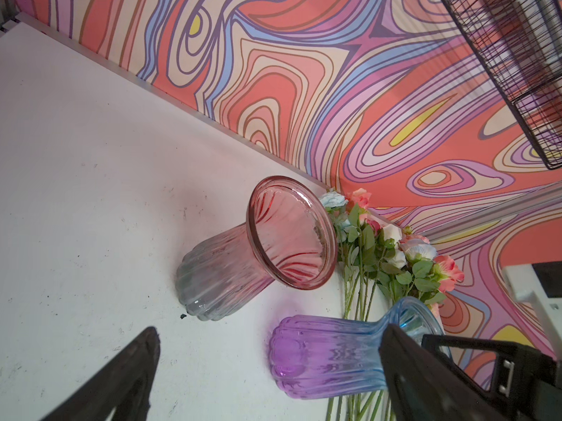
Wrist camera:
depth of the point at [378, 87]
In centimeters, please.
It's about 47.9 cm away.

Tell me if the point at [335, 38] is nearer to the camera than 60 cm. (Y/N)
Y.

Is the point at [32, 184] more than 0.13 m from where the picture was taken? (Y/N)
Y.

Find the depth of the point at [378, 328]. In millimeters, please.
Estimated at 265 mm.

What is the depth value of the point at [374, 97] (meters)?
It's roughly 0.495 m from the lens.

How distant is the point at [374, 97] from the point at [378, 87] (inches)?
Roughly 0.8 in.

